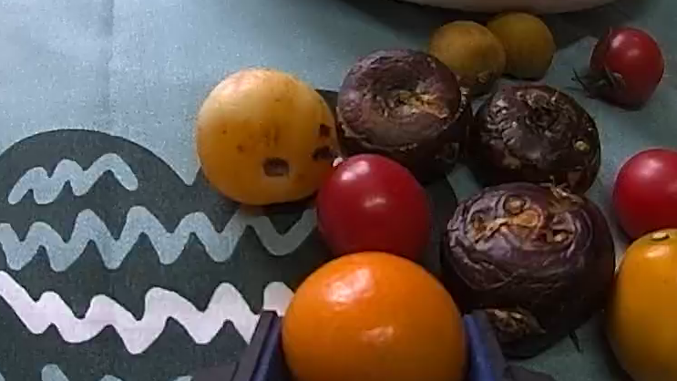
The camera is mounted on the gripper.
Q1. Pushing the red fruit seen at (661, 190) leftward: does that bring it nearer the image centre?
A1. yes

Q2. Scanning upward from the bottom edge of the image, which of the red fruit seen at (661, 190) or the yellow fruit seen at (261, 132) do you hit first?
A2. the red fruit

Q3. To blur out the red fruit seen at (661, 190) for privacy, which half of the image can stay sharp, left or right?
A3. left

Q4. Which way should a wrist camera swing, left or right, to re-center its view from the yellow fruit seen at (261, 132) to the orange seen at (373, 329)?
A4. right

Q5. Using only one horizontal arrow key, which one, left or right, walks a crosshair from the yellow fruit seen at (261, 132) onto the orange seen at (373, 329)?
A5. right

